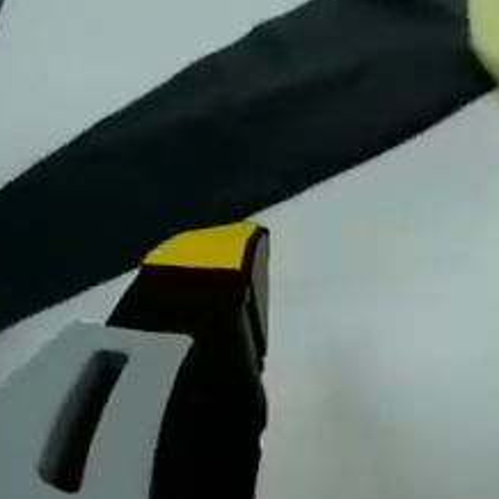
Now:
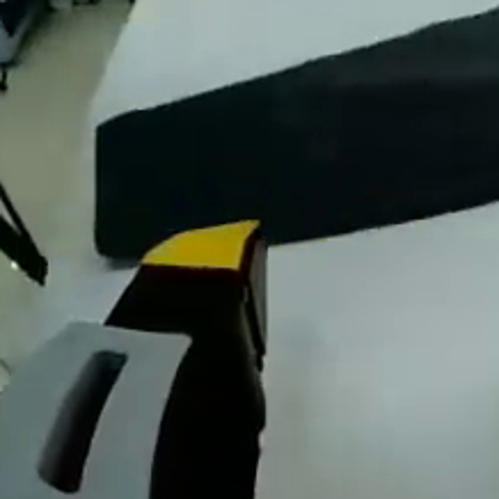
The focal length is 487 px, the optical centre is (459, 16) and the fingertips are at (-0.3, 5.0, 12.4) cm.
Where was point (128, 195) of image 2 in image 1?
out of view
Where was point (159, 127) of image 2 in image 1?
out of view
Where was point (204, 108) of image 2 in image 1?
[29, 185]
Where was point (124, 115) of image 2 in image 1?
out of view
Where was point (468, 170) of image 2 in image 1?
[235, 189]
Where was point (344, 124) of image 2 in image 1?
[134, 171]
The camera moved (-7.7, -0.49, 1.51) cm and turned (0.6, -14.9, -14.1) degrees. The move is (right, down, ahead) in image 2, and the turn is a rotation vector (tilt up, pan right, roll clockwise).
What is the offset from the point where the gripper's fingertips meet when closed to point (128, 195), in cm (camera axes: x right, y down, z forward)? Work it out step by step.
Same point in image 1: out of view, so can't triangulate
Depth ≈ 17.1 cm
Right of the camera ≈ -14.9 cm
Down from the camera ≈ 8.0 cm
Offset = (right, down, depth) - fingertips = (-14.9, 8.0, 17.1) - (-0.3, 5.0, 12.4) = (-14.6, 3.0, 4.7) cm
Would the fingertips close on that exact spot? no
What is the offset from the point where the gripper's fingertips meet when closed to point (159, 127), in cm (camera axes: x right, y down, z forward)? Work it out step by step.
Same point in image 1: out of view, so can't triangulate
Depth ≈ 20.7 cm
Right of the camera ≈ -15.1 cm
Down from the camera ≈ 5.6 cm
Offset = (right, down, depth) - fingertips = (-15.1, 5.6, 20.7) - (-0.3, 5.0, 12.4) = (-14.8, 0.6, 8.3) cm
Would the fingertips close on that exact spot? no
